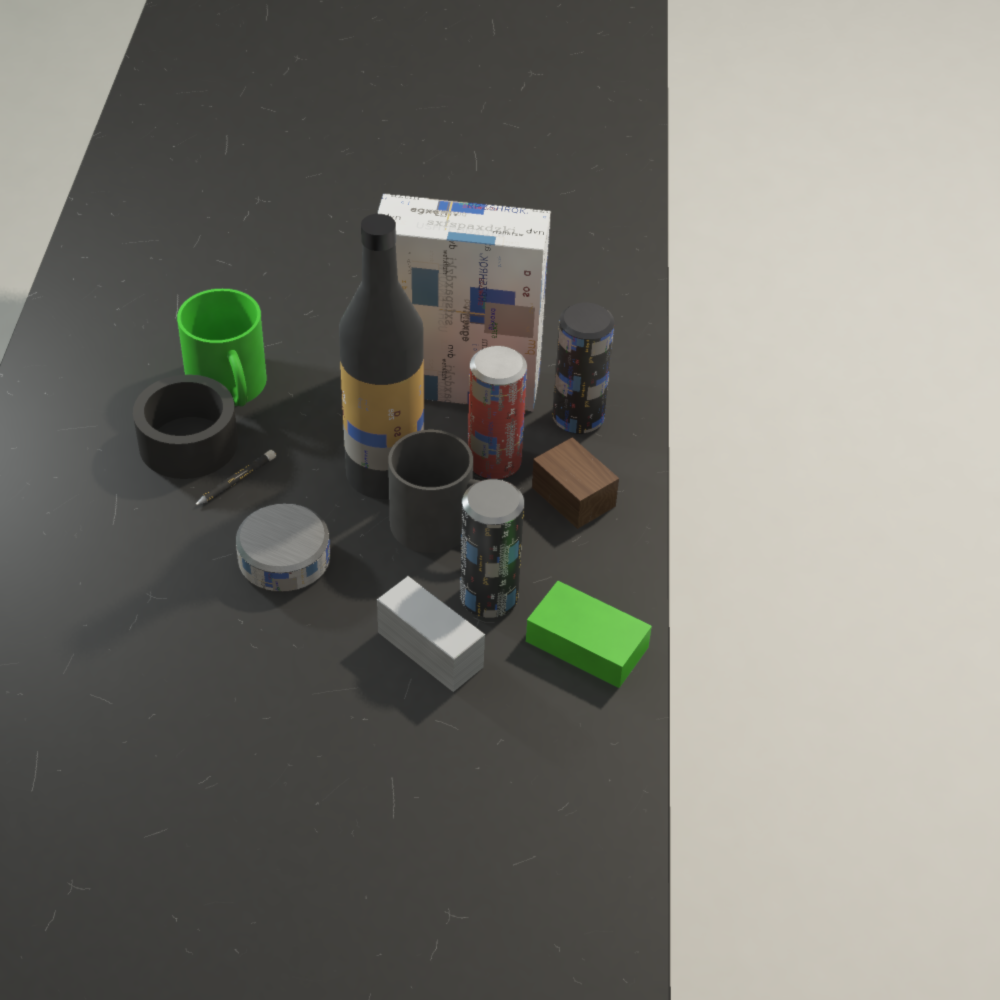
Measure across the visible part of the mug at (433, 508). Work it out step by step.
Real size ≈ 11.4 cm
Opposite edges: (432, 430), (435, 552)
Size in the image = √((435 − 432)² + (552 − 430)²) = 122 px
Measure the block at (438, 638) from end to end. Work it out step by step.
Real size ≈ 10.6 cm
Opposite edges: (383, 595), (478, 670)
Size in the image = √((478 − 383)² + (670 − 595)²) = 121 px
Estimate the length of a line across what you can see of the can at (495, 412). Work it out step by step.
Real size ≈ 5.1 cm
Opposite edges: (469, 411), (523, 414)
Size in the image = √((523 − 469)² + (414 − 411)²) = 54 px
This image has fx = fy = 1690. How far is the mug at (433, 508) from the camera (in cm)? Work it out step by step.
Distance from the camera = focal length × real size ÷ size in the image = 1690 × 11.4 ÷ 122 = 157.9 cm
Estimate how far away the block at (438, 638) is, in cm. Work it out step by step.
Distance from the camera = focal length × real size ÷ size in the image = 1690 × 10.6 ÷ 121 = 148.0 cm
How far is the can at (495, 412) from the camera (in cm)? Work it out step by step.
Distance from the camera = focal length × real size ÷ size in the image = 1690 × 5.1 ÷ 54 = 159.6 cm
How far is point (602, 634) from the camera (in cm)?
148.6
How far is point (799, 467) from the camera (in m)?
2.775
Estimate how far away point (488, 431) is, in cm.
160.2
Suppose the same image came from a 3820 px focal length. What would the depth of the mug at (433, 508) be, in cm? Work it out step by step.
Distance from the camera = focal length × real size ÷ size in the image = 3820 × 11.4 ÷ 122 = 357.0 cm
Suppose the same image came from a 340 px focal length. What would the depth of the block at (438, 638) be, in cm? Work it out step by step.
Distance from the camera = focal length × real size ÷ size in the image = 340 × 10.6 ÷ 121 = 29.8 cm
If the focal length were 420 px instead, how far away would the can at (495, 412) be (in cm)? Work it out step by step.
Distance from the camera = focal length × real size ÷ size in the image = 420 × 5.1 ÷ 54 = 39.7 cm
